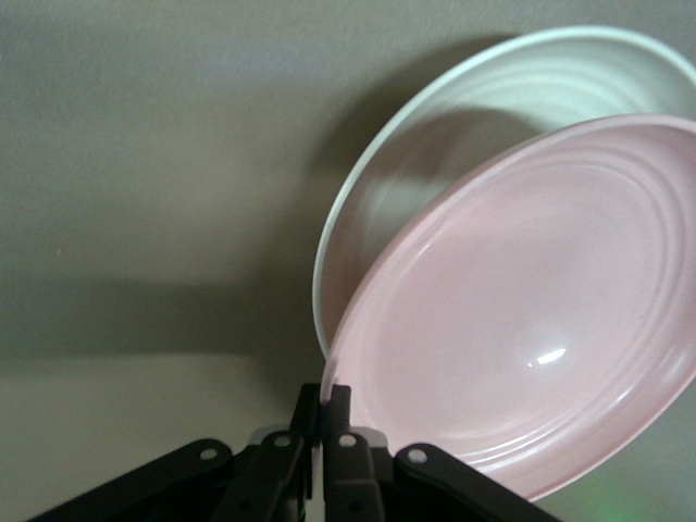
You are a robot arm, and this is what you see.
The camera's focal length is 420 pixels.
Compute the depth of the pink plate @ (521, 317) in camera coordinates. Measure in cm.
approximately 18.2 cm

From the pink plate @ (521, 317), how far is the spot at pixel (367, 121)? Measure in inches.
approximately 4.2 in

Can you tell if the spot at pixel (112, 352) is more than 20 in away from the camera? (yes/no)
no

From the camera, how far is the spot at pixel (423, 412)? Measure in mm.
approximately 191 mm

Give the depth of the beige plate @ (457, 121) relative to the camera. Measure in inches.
approximately 6.7 in

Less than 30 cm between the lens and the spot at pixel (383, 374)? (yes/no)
yes

